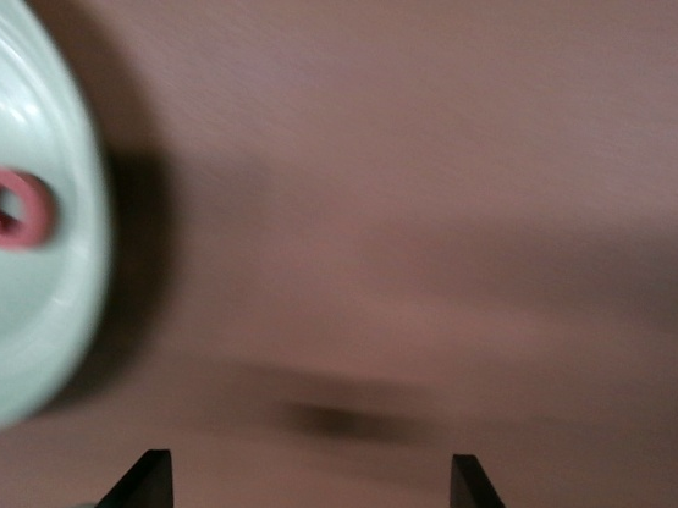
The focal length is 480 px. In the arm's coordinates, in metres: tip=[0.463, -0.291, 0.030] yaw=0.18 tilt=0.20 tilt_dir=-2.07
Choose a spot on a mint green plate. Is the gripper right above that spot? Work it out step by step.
Mint green plate: pixel (22, 308)
Going straight down, the gripper lands at: (328, 425)
Error right in the image ≈ -0.127 m
Error up in the image ≈ 0.052 m
Image right, in the arm's axes = (cos(yaw), sin(yaw)) = (cos(0.18), sin(0.18)) = (0.984, 0.179)
Image up, in the arm's axes = (-sin(yaw), cos(yaw)) = (-0.179, 0.984)
Move = error right · image right + error up · image up = -0.127 · (0.984, 0.179) + 0.052 · (-0.179, 0.984) = (-0.134, 0.028) m
Goal = tip + move = (0.463, -0.291) + (-0.134, 0.028) = (0.329, -0.263) m
Length of the move = √((-0.134)² + 0.028²) = 0.137 m
Lined up (within 0.02 m)? 0.137 ≥ 0.02, so no
